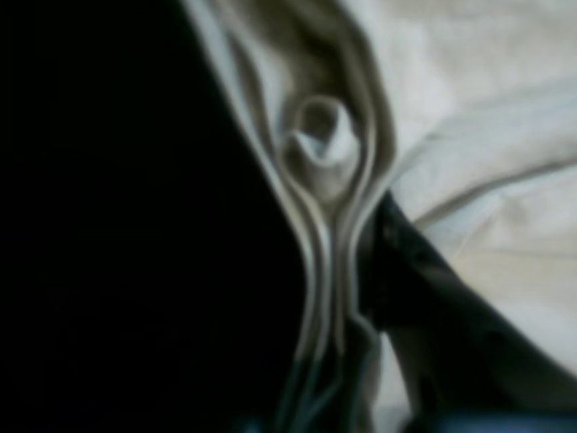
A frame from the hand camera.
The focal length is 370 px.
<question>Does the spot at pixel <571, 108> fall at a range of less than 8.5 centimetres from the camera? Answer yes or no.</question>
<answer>no</answer>
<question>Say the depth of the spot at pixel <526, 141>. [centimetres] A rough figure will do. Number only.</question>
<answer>12</answer>
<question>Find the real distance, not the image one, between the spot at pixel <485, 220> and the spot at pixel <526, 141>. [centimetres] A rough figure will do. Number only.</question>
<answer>3</answer>
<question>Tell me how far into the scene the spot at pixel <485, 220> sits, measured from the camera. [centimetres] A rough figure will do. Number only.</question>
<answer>12</answer>
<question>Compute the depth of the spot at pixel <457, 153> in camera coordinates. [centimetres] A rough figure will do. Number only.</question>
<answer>12</answer>
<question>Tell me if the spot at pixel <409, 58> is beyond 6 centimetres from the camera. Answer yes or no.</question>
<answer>yes</answer>
